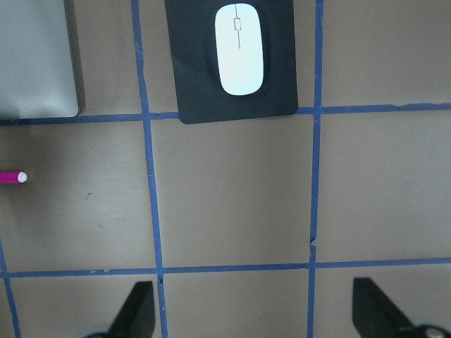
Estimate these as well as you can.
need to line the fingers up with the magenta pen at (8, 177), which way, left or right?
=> Left.
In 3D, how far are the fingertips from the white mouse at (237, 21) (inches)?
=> 13.8 inches.
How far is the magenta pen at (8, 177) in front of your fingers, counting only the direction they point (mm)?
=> 305 millimeters.
